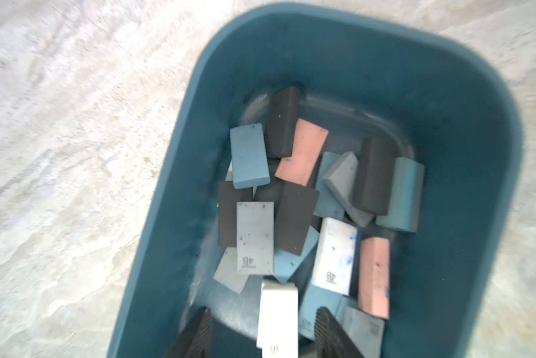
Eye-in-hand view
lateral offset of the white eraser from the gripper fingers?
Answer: Right 0.9 cm.
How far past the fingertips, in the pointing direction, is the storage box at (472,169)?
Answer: 4.6 cm.
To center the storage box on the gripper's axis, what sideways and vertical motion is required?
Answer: Right 10.8 cm / up 4.8 cm.
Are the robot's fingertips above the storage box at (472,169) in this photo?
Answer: No.
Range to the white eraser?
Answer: 14.8 cm.
